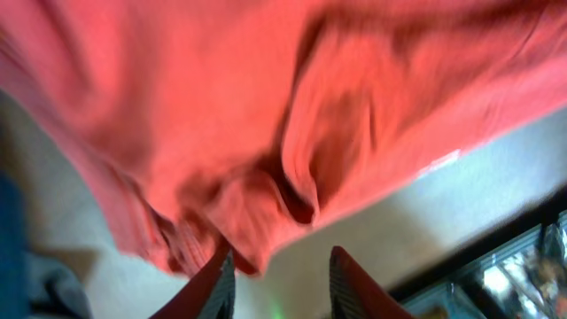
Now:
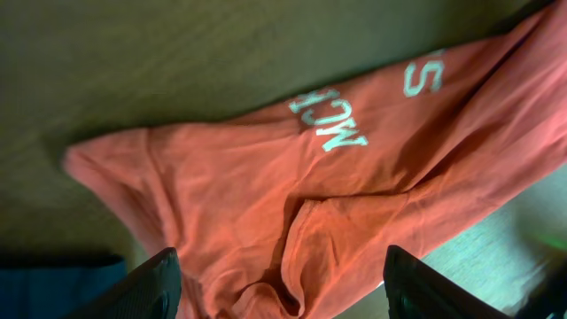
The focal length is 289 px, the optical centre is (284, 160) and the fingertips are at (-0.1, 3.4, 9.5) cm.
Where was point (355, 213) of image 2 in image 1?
[420, 56]
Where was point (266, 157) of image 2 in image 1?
out of view
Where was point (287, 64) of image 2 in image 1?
out of view
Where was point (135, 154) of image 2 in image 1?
out of view
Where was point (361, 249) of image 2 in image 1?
[417, 127]
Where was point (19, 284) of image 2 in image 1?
out of view
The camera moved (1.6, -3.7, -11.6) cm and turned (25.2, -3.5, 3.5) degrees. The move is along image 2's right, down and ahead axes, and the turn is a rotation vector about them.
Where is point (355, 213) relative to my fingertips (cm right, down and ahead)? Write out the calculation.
In image 1: (420, 56)
Lens distortion: small
Corrected for the turn = (420, 56) rotated by (-25.2, 3.5, -3.5) degrees = (430, 178)
Disparity in x = 430 - 355 = 75 px
Pixels from centre = 430 - 284 = 146 px
Depth = (focal length * move right - pixels from centre * move ahead) / disparity = (289 * 1.6 - 146 * (-11.6)) / 75 = (462.4 - (-1693.6)) / 75 = 2156 / 75 = 28.7 cm
Right of the camera = (x - centre x) * depth / focal length = (355 - 284) * 28.7 / 289 = 7.1 cm
Down from the camera = (y - centre y) * depth / focal length = (213 - 160) * 28.7 / 289 = 5.3 cm
From the fingertips = (right, down, depth) - fingertips = (7.1, 5.3, 28.7) - (-0.1, 3.4, 9.5) = (7.2, 1.9, 19.2) cm
Would the fingertips close on that exact spot? no
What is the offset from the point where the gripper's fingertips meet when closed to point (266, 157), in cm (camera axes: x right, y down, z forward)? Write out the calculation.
In image 1: out of view, so can't triangulate
Depth by eye: about 23.5 cm
Right of the camera = (x - centre x) * depth / focal length = (266 - 284) * 23.5 / 289 = -1.5 cm
Down from the camera = (y - centre y) * depth / focal length = (157 - 160) * 23.5 / 289 = -0.2 cm
From the fingertips = (right, down, depth) - fingertips = (-1.5, -0.2, 23.5) - (-0.1, 3.4, 9.5) = (-1.4, -3.6, 14.0) cm
Would the fingertips close on that exact spot? no
